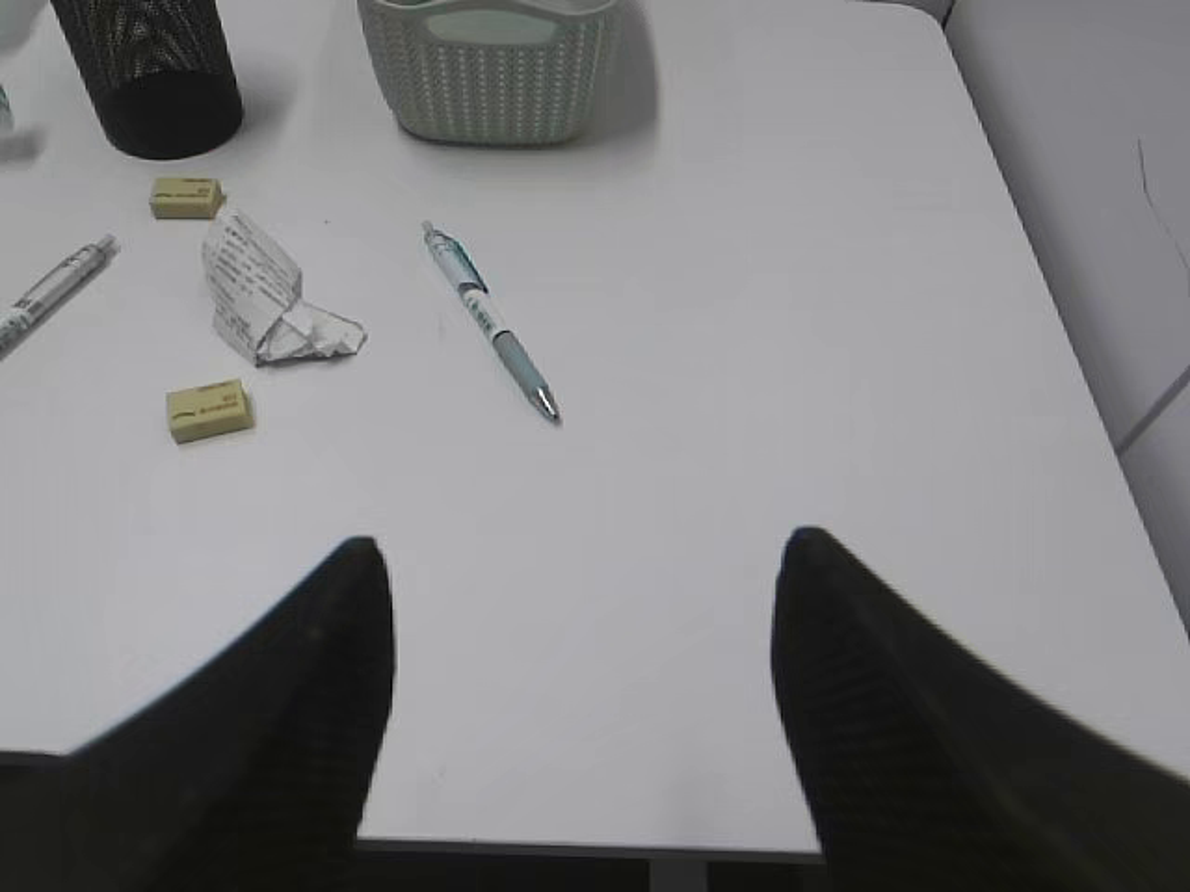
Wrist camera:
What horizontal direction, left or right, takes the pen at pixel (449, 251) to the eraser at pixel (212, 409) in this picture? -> Left.
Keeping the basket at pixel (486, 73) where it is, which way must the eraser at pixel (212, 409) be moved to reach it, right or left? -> Right.
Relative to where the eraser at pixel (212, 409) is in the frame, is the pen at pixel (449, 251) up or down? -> Up.
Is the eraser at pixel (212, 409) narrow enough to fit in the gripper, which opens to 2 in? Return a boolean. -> True
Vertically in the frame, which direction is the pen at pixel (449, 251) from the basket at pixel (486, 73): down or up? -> Down.
